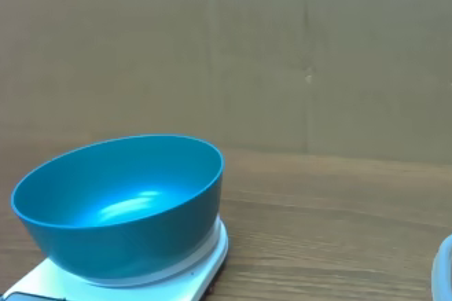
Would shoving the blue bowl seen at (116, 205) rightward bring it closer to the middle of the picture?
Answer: Yes
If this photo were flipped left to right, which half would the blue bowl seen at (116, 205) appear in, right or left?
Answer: Right
